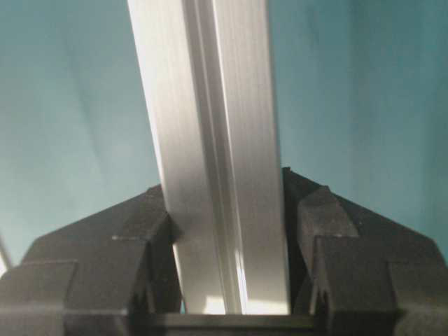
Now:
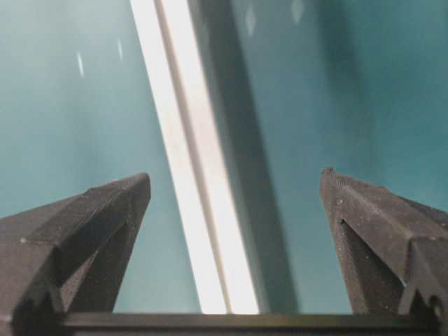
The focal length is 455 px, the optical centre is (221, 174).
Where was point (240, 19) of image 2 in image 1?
out of view
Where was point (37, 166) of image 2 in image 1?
out of view
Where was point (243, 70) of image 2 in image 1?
out of view
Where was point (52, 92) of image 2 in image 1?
out of view
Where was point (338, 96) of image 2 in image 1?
out of view
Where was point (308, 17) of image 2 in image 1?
out of view
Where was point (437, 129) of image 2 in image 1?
out of view
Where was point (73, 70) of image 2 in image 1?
out of view
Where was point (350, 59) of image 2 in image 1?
out of view
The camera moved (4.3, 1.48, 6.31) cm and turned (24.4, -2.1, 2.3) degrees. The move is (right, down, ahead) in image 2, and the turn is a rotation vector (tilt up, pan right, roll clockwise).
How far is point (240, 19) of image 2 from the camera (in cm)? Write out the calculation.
Same point in image 1: out of view, so can't triangulate
Estimated depth ≈ 29.4 cm
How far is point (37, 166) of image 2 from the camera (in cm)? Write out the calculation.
Same point in image 1: out of view, so can't triangulate
Estimated depth ≈ 31.8 cm
